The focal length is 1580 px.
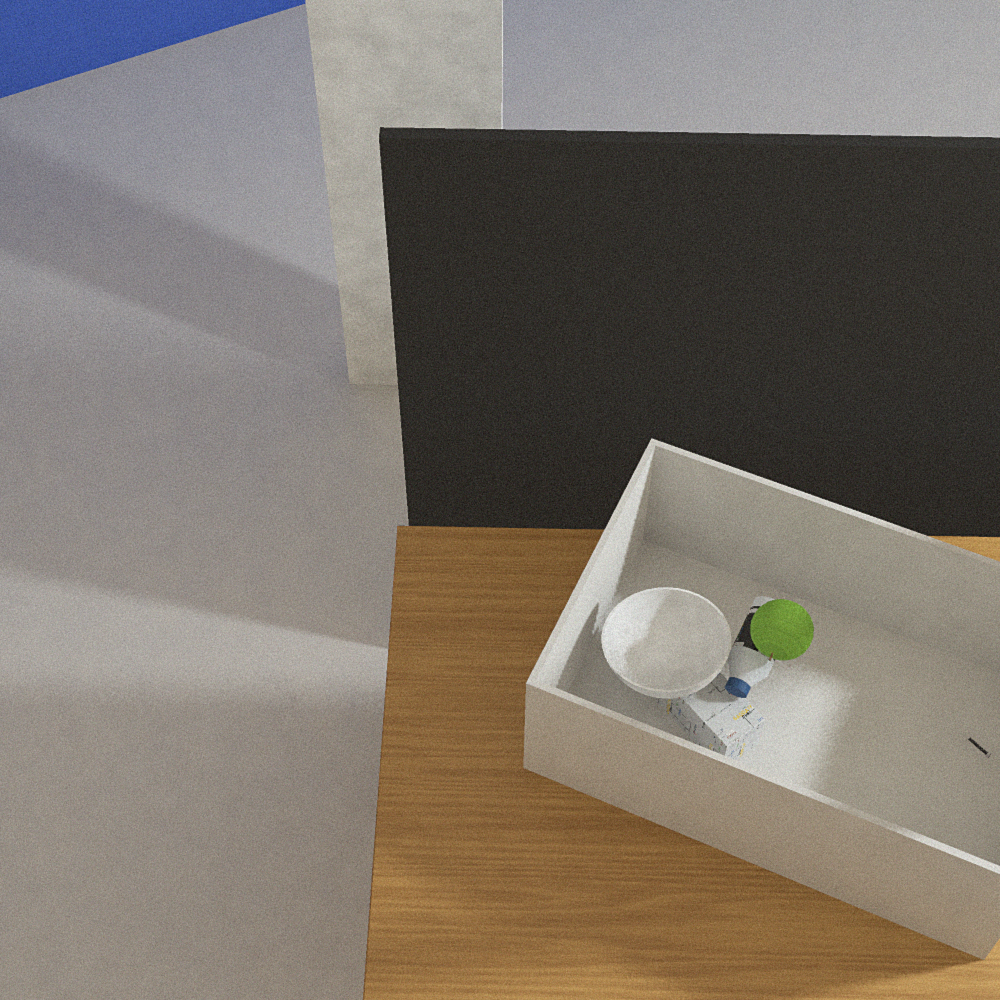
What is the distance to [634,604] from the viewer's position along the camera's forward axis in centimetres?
203.6

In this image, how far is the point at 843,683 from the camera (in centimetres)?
209.4

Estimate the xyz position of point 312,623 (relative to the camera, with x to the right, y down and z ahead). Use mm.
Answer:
(-358, 236, 3020)

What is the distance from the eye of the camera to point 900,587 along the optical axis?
205.7 centimetres

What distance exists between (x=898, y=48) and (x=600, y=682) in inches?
100.05

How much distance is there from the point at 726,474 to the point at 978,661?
43.1 centimetres

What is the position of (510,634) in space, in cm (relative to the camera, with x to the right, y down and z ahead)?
(1.4, 18.2, 214.0)

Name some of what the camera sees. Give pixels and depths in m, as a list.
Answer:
- bowl [666,642]: 2.046 m

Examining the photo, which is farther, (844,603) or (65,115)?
(65,115)

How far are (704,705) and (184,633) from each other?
52.13 inches

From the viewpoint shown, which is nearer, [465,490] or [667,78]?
[465,490]

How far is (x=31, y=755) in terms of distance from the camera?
2.855 metres

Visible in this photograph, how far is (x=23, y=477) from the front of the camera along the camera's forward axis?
322.2 cm

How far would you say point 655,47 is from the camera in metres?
4.028

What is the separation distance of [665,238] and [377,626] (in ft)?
3.902

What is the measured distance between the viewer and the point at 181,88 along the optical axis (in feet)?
12.896

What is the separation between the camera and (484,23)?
2609 mm

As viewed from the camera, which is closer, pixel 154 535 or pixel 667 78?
pixel 154 535
